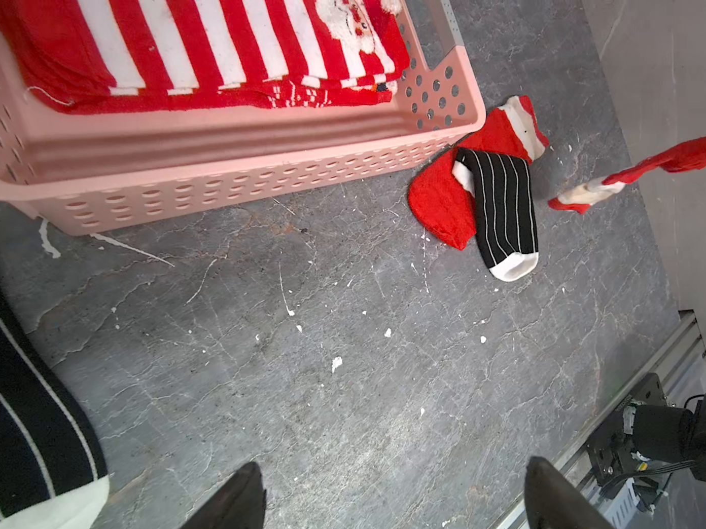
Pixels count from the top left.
Which gripper side, left or right, should face away from the red sock at (x=441, y=203) for a sideways push, as the camera sees it?
=> left
If the left and right halves of the photo were swapped, would the part of the basket at (x=59, y=148) end up in the left half?
=> no
